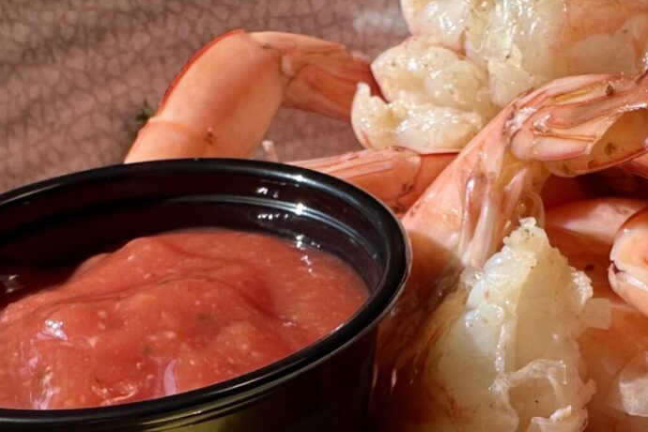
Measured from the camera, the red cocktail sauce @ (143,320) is 20 centimeters away.
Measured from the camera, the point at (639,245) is 21 centimeters away.
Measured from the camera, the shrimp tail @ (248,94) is 26 centimeters away.
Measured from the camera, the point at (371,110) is 25 centimeters away.
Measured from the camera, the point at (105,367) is 20 centimeters away.
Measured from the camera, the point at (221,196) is 23 centimeters away.
